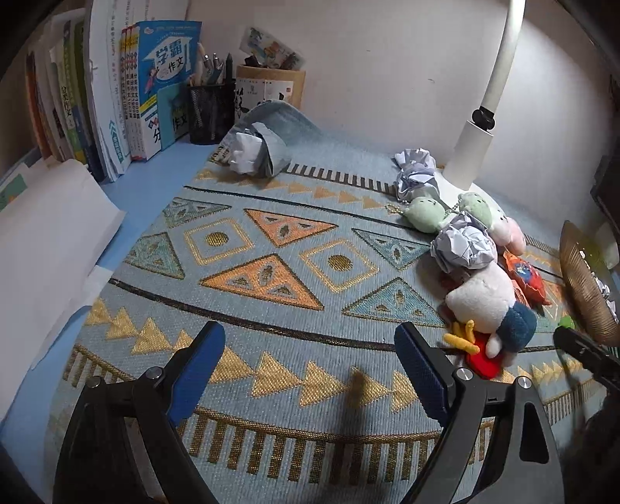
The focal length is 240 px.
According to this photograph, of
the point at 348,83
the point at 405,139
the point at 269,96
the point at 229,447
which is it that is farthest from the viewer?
the point at 405,139

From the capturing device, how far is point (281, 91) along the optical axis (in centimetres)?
24.9

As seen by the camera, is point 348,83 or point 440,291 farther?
point 348,83

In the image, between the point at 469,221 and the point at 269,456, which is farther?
the point at 469,221

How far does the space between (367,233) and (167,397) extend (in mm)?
199

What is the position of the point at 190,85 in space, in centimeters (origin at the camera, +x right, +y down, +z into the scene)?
(-16.9, -25.0, 24.4)

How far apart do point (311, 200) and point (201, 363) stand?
0.191 metres

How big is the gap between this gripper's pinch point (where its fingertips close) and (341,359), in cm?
3.4

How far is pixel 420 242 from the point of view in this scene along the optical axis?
219 millimetres

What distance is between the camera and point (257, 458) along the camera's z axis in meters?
0.089

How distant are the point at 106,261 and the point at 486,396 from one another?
254 millimetres

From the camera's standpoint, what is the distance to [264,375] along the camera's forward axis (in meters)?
0.122

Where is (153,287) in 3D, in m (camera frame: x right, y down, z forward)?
(-0.112, 0.021, 0.146)

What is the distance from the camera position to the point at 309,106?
1.046 feet

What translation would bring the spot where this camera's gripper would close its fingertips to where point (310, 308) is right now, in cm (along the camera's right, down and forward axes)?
(0.2, -0.2, 2.6)

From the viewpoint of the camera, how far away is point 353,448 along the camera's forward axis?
3.84 inches

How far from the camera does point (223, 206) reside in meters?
0.215

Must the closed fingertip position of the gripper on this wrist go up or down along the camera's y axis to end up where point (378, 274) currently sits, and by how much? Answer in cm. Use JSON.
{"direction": "up", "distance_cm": 2.2}

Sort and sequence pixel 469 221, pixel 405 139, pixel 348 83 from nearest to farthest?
pixel 469 221, pixel 348 83, pixel 405 139

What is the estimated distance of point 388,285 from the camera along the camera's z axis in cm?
17.8

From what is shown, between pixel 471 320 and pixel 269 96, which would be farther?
pixel 269 96

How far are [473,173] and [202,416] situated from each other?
0.409 metres

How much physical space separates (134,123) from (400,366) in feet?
1.300

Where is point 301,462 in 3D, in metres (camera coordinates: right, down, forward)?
(-0.003, 0.106, 0.090)

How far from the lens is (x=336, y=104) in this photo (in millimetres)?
312

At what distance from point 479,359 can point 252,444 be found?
159mm

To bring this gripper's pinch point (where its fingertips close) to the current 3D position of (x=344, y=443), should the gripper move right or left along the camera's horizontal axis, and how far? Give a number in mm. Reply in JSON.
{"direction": "right", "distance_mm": 20}
